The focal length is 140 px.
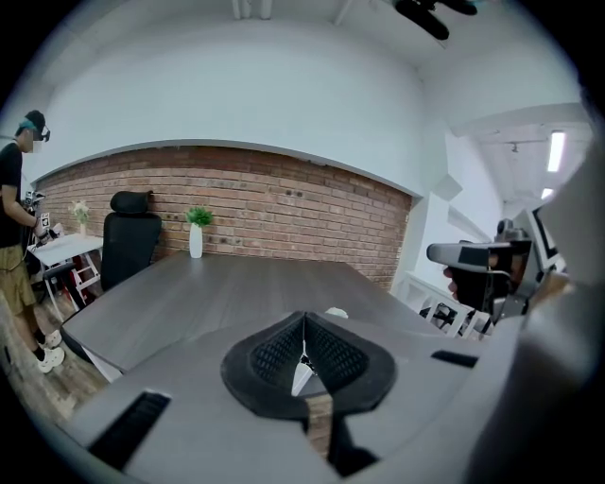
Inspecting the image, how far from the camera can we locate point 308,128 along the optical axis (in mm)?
716

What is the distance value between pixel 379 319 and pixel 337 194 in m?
0.83

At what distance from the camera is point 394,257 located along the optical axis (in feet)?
4.10

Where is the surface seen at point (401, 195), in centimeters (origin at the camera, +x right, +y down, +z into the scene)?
(91.3, -42.7, 112.7)

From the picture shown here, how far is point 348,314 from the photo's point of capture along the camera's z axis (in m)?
0.47

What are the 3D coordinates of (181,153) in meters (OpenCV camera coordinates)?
(-0.794, -0.579, 0.680)

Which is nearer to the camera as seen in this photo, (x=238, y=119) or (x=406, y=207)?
(x=238, y=119)

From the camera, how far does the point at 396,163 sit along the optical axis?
903mm

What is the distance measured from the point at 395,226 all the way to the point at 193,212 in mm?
1552

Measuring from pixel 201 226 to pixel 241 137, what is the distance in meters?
0.55

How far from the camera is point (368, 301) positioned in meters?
0.57

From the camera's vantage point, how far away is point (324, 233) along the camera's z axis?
102.0 centimetres

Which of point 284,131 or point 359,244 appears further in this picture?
point 359,244

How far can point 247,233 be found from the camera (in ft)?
2.94

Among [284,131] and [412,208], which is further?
[412,208]

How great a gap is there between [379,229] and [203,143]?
4.650ft

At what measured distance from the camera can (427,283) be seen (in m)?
0.82
